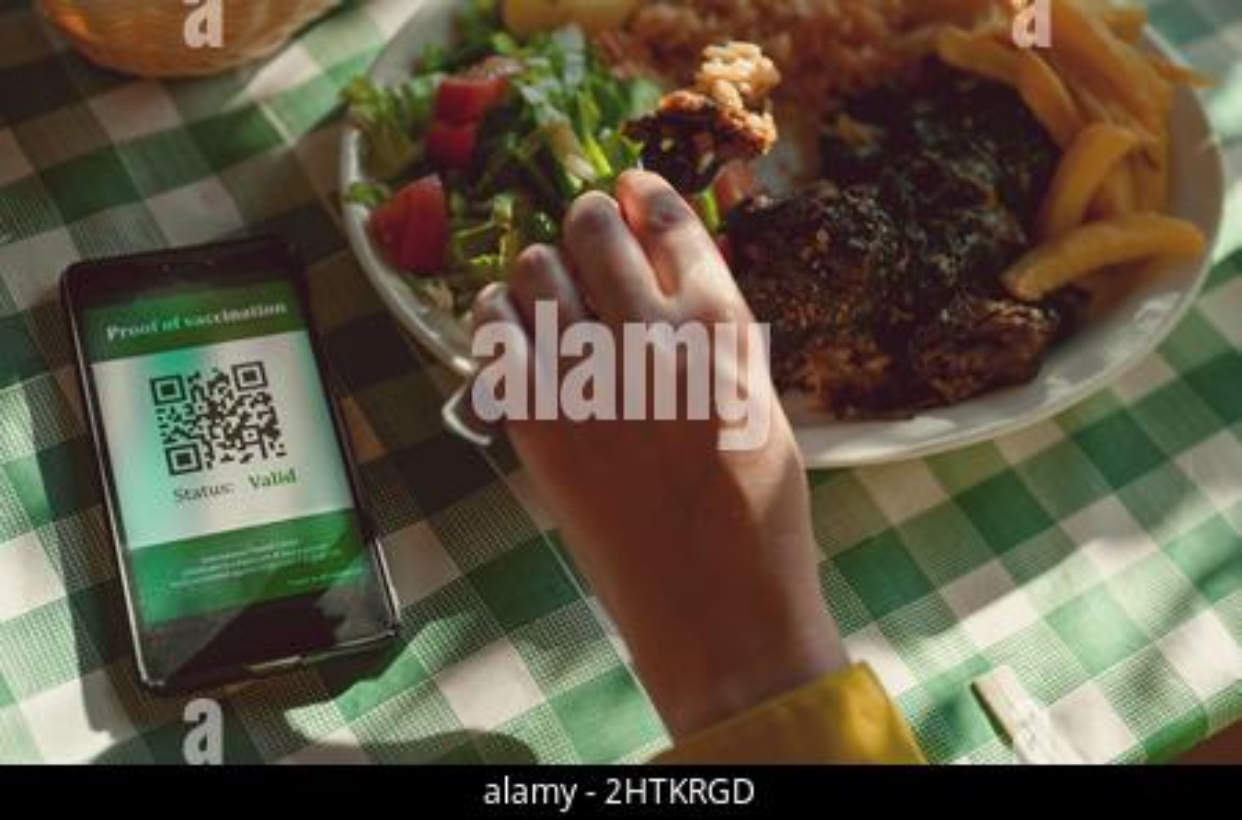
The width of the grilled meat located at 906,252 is 4.2 inches.
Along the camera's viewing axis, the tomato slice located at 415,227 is 29.8 inches out.
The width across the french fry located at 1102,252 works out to 0.5 inches.
